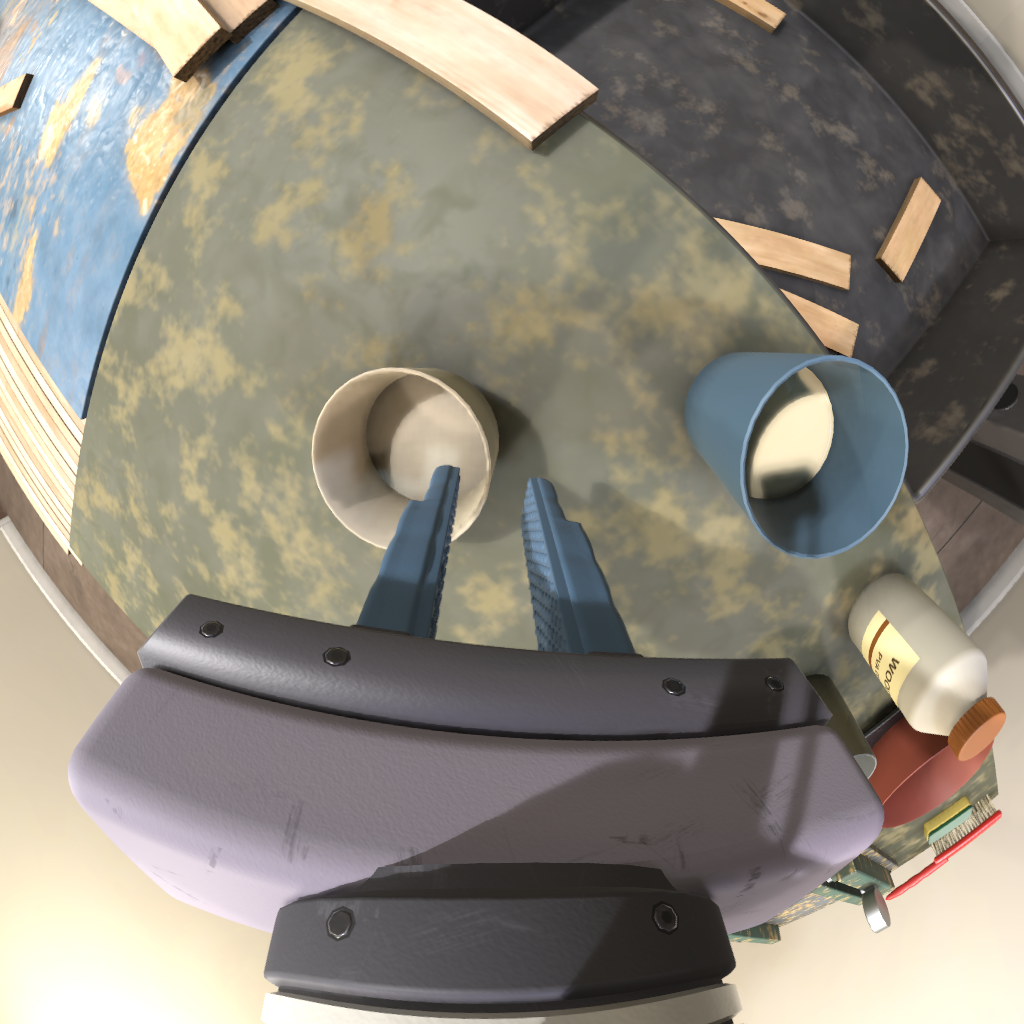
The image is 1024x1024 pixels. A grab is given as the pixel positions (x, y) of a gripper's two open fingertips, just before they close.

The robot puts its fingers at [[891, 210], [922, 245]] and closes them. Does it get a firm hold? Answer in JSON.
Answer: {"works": true}

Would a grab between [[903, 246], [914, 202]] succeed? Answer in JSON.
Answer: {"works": false, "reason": "too_narrow"}

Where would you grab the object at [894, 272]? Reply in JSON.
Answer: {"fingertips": [[889, 204], [920, 259]]}

